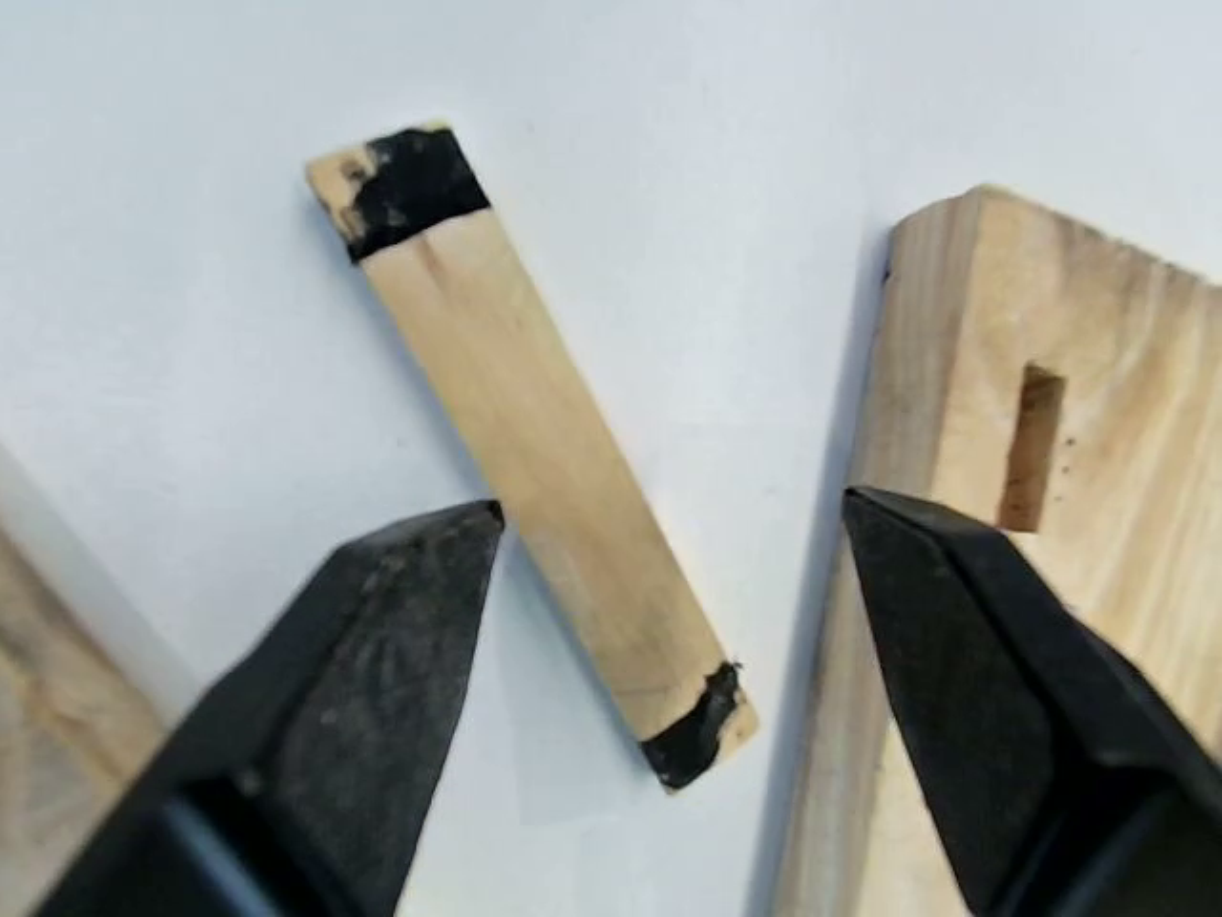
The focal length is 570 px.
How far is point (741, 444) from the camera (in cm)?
13.6
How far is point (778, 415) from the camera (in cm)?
13.9
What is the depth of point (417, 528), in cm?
7.9
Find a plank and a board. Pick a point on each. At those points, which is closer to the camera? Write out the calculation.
Plank: at (405, 201), depth ~ 10.3 cm
Board: at (1045, 386), depth ~ 13.2 cm
Depths: 10.3 < 13.2
Closer to the camera: plank
